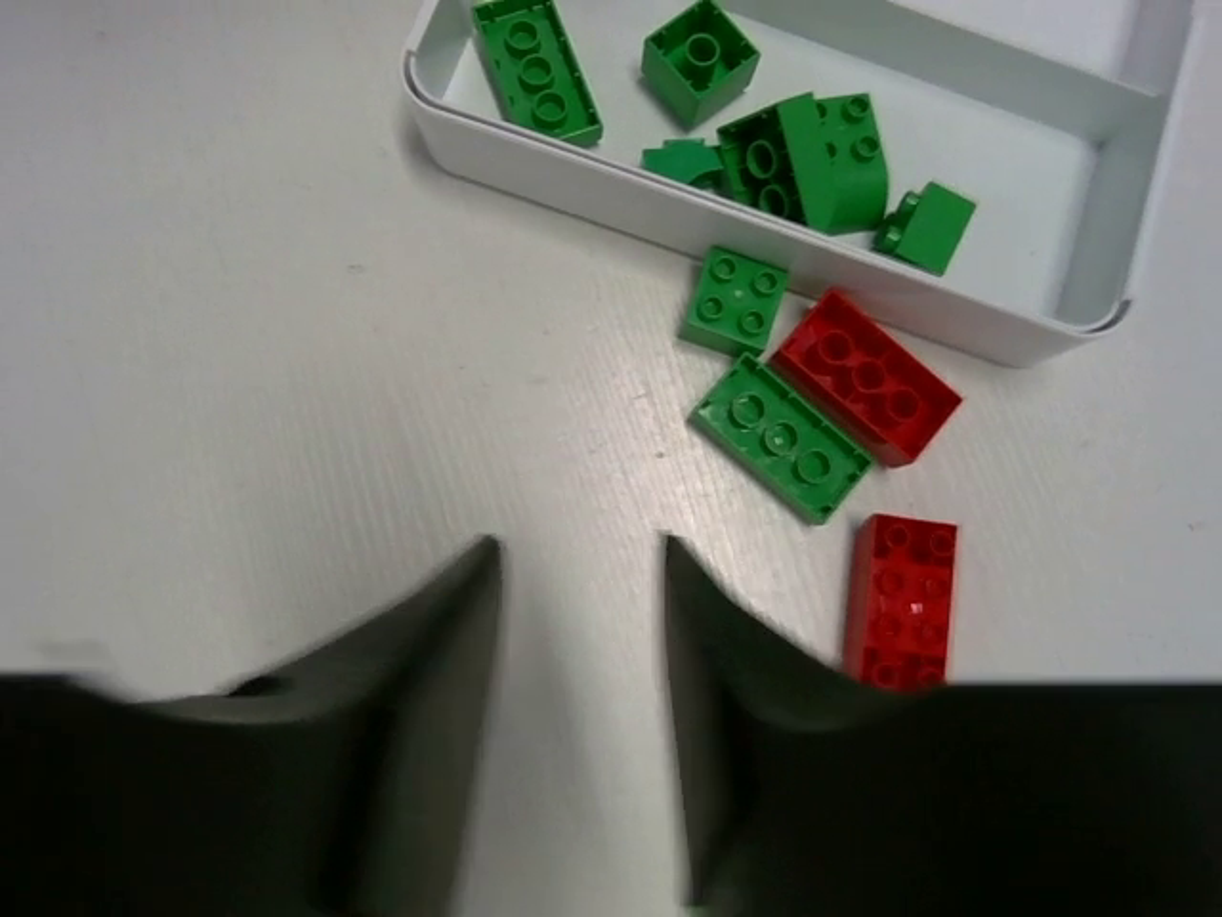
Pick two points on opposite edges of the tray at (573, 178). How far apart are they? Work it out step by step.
True size ≈ 24.5 cm
Edges: (485, 183), (1152, 183)
Apparent size = 1152 − 485 = 667 px
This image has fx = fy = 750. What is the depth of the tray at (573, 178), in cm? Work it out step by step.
Distance from the camera = focal length × true size ÷ apparent size = 750 × 24.5 ÷ 667 = 27.5 cm
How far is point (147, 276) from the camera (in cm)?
28.5
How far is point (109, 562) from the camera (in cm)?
27.1
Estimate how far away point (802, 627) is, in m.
0.28
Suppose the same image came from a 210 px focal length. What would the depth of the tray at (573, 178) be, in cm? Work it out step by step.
Distance from the camera = focal length × true size ÷ apparent size = 210 × 24.5 ÷ 667 = 7.7 cm
